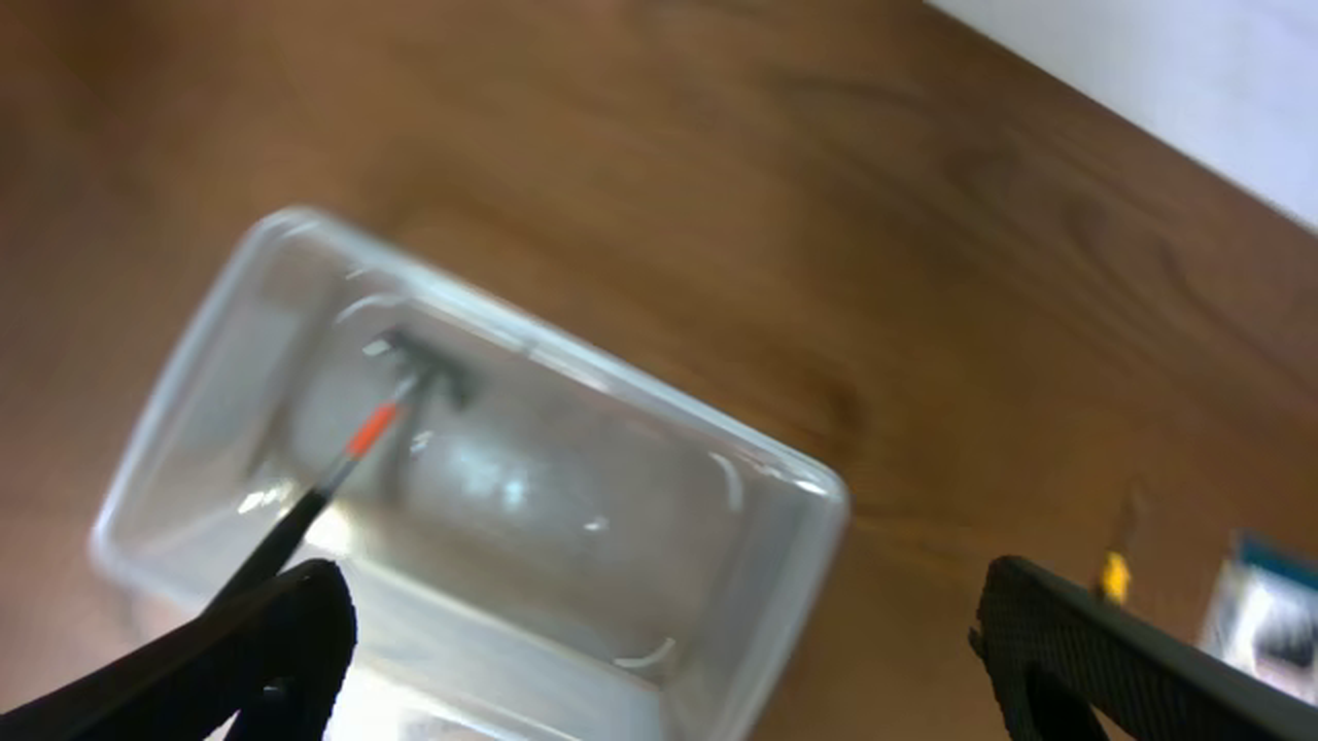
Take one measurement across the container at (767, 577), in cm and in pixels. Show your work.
True span ≈ 42.5 cm
Opposite edges: (154, 387), (769, 695)
Span in the image = √((769 − 154)² + (695 − 387)²) = 688 px
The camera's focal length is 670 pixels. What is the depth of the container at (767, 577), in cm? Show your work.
Depth = focal length × true span ÷ span in the image = 670 × 42.5 ÷ 688 = 41.4 cm
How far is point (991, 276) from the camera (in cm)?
45.9
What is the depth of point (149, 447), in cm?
39.3
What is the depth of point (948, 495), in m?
0.45
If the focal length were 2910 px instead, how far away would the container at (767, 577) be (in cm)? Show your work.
Depth = focal length × true span ÷ span in the image = 2910 × 42.5 ÷ 688 = 179.8 cm
